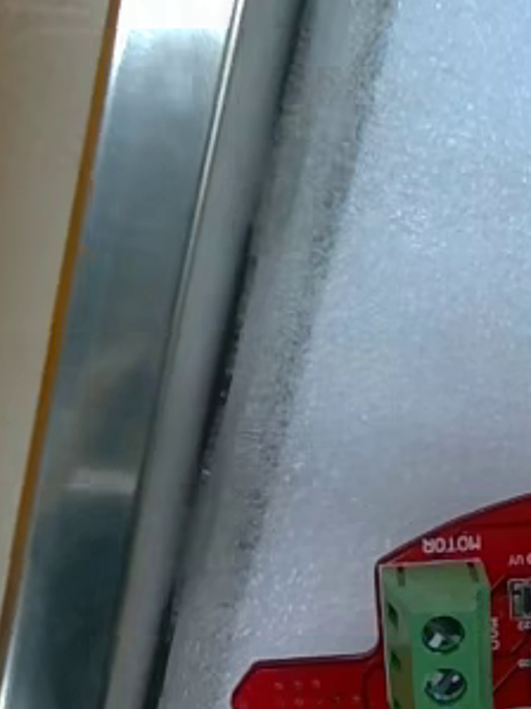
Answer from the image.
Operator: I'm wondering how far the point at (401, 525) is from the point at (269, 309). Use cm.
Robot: 3.5
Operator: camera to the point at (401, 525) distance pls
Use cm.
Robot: 12.6
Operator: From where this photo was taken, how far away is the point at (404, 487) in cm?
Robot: 12.5
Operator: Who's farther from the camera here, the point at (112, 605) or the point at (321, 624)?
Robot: point at (321, 624)
